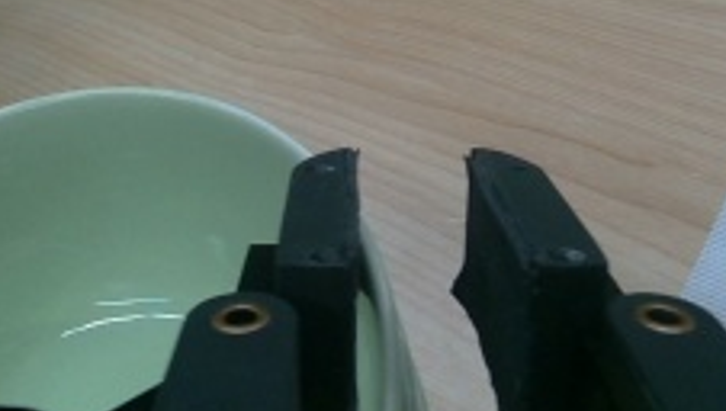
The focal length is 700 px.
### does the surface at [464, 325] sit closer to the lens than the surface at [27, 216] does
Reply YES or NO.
NO.

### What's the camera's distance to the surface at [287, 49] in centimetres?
29.1

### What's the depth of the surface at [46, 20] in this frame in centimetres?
33.8

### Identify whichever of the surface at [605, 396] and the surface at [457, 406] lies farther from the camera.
surface at [457, 406]

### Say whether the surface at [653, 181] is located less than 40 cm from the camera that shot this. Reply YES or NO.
YES.

